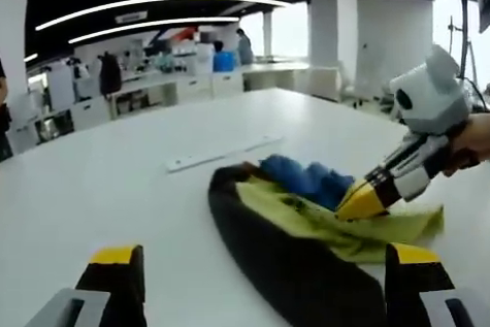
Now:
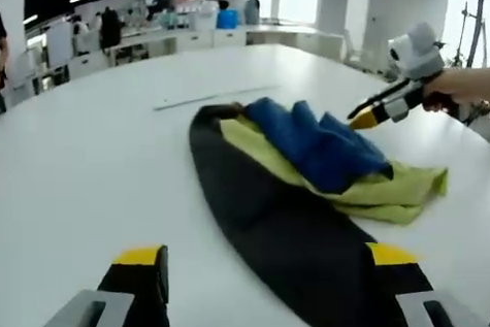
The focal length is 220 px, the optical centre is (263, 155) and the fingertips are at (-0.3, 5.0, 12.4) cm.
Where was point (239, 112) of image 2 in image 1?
[251, 173]
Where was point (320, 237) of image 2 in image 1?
[333, 286]
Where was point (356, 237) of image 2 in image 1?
[367, 282]
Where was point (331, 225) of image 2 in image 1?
[344, 273]
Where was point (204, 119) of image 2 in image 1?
[220, 182]
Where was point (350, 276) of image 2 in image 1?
[366, 306]
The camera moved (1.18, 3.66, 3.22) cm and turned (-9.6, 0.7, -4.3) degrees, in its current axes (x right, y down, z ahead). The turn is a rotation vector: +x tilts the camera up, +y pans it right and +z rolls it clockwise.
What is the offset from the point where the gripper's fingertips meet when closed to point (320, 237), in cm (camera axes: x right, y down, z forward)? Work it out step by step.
Same point in image 1: (333, 286)
Lens distortion: too large to triangulate
Depth by eye ≈ 16.5 cm
Right of the camera ≈ 4.6 cm
Down from the camera ≈ 6.7 cm
Offset = (right, down, depth) - fingertips = (4.6, 6.7, 16.5) - (-0.3, 5.0, 12.4) = (4.9, 1.7, 4.1) cm
Between the fingers? no
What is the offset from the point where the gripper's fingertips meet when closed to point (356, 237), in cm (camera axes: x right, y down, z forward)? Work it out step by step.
Same point in image 1: (367, 282)
Lens distortion: too large to triangulate
Depth by eye ≈ 16.8 cm
Right of the camera ≈ 8.1 cm
Down from the camera ≈ 7.1 cm
Offset = (right, down, depth) - fingertips = (8.1, 7.1, 16.8) - (-0.3, 5.0, 12.4) = (8.4, 2.1, 4.4) cm
Between the fingers? no
